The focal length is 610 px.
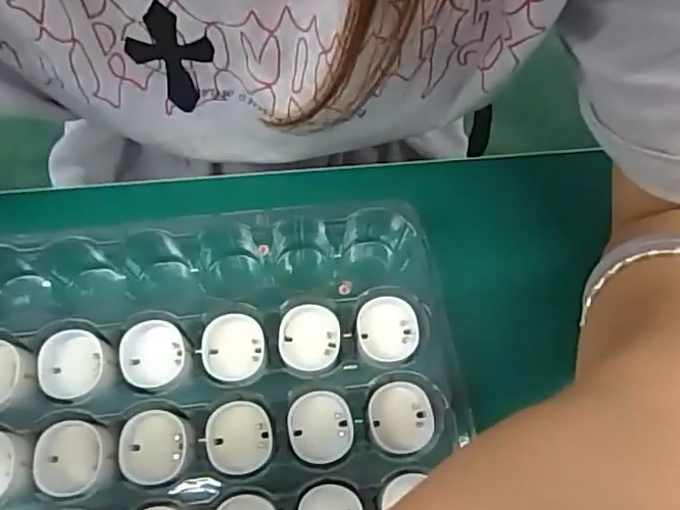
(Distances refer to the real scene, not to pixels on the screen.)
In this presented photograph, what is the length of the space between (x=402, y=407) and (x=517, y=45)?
0.543 ft

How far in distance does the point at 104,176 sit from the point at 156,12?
24.3 cm

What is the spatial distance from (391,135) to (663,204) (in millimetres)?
141

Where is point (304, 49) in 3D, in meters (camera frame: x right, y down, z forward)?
(-0.015, -0.090, 0.268)

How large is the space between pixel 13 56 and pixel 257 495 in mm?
217

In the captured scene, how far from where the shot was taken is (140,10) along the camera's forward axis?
0.843ft

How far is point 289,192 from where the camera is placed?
1.208 ft

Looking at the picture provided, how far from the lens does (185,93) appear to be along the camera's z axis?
1.010 ft

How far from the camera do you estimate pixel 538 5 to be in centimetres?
22.1

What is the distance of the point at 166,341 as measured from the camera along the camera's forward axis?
0.953ft

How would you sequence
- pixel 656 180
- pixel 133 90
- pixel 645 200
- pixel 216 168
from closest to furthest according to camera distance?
pixel 656 180 → pixel 645 200 → pixel 133 90 → pixel 216 168

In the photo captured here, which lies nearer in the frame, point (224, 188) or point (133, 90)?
point (133, 90)

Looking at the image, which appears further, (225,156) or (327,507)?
(225,156)

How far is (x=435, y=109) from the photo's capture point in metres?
0.317

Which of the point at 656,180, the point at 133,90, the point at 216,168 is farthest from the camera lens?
the point at 216,168

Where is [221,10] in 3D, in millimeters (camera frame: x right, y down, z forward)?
(-50, -103, 258)

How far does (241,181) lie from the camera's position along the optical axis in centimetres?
36.9

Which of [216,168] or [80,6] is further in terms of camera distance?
[216,168]

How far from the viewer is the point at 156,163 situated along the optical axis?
0.441m

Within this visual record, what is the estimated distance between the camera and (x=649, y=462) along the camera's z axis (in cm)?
10.4

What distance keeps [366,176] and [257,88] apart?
9.5cm

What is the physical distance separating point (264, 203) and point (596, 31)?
20.2 centimetres

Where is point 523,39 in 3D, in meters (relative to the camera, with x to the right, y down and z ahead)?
(0.071, -0.084, 0.237)
